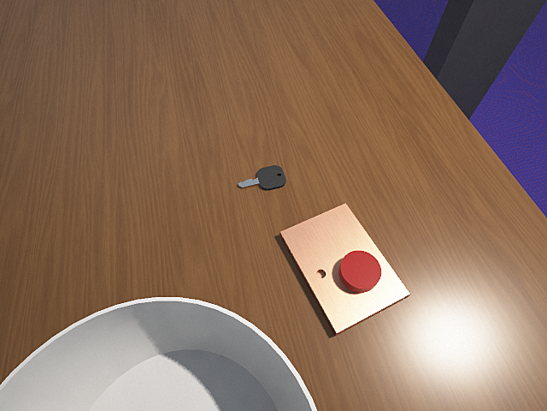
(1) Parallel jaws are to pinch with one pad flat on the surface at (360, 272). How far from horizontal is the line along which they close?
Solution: 90 degrees.
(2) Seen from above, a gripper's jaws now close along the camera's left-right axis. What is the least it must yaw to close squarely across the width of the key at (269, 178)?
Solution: 75 degrees.
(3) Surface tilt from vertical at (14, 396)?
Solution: 3 degrees.
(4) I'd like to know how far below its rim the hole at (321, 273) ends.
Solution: 0.005 m.
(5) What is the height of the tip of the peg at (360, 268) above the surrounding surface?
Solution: 0.010 m.
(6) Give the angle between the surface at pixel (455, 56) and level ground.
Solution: 90 degrees.
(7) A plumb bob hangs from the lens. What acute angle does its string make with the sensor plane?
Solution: 58 degrees.
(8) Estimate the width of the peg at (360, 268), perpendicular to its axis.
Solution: 0.031 m.
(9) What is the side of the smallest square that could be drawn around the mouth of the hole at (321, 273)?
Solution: 0.007 m.
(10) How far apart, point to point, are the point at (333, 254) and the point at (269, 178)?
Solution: 0.096 m.
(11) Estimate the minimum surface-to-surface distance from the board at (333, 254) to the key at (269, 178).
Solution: 0.045 m.
